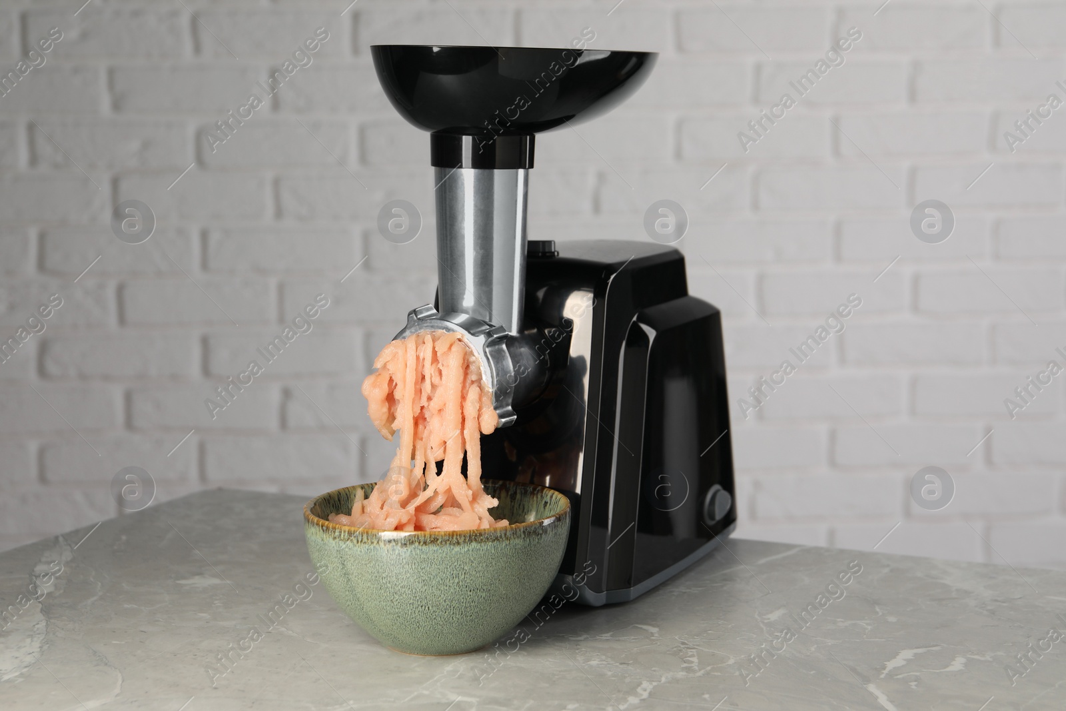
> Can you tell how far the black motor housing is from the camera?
The black motor housing has a depth from the camera of 1.022 m.
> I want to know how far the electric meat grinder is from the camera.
The z-distance from the camera to the electric meat grinder is 1.023 m.
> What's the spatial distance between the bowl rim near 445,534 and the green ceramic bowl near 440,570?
In the real scene, the bowl rim near 445,534 and the green ceramic bowl near 440,570 are separated by 0.020 m, point to point.
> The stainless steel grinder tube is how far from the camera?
In this image, the depth of the stainless steel grinder tube is roughly 0.993 m.
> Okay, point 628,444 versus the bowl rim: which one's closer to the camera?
Depth-wise, of point 628,444 and the bowl rim, the nearer is the bowl rim.
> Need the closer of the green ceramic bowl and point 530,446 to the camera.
Between the green ceramic bowl and point 530,446, the lens is nearest to the green ceramic bowl.
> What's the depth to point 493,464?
The estimated depth of point 493,464 from the camera is 1.057 m.
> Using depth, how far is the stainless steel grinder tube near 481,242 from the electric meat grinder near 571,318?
The vector from the stainless steel grinder tube near 481,242 to the electric meat grinder near 571,318 has a length of 0.077 m.
